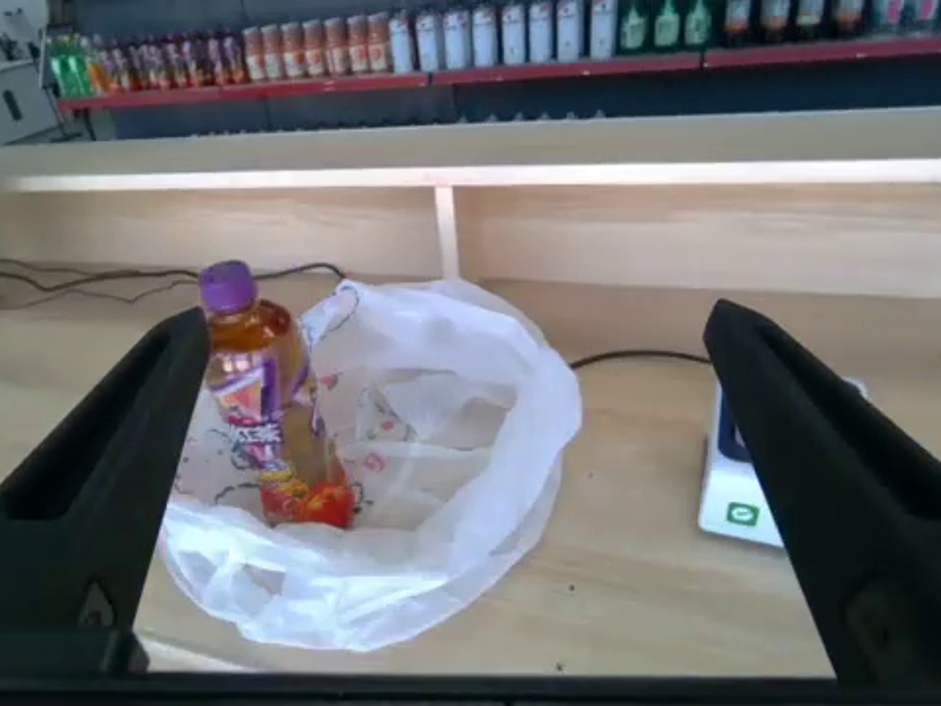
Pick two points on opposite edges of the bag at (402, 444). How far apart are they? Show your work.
Actual span ≈ 28.9 cm
Edges: (198, 606), (541, 335)
Apparent span = √((541 − 198)² + (606 − 335)²) = 437 px
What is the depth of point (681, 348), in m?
0.583
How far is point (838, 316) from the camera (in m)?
0.586
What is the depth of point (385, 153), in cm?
63.9
